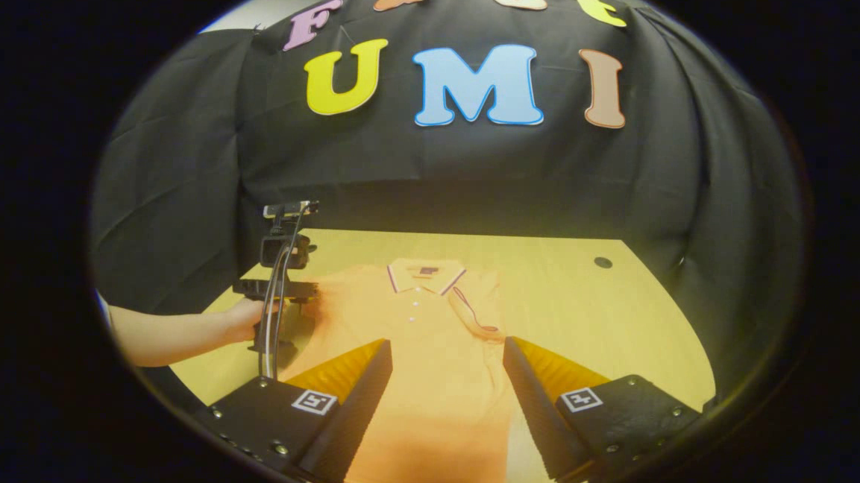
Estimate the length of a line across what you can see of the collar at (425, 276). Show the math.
True size ≈ 15.5 cm
Edge pixels: (389, 275), (459, 278)
Size in pixels = √((459 - 389)² + (278 - 275)²) = 70 px
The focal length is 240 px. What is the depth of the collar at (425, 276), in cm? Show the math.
Distance from the camera = focal length × true size / size in pixels = 240 × 15.5 / 70 = 53.1 cm
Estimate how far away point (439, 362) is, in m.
0.307
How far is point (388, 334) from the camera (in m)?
0.358
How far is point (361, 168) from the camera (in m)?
0.657
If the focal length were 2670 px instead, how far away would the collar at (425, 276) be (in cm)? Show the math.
Distance from the camera = focal length × true size / size in pixels = 2670 × 15.5 / 70 = 591.2 cm
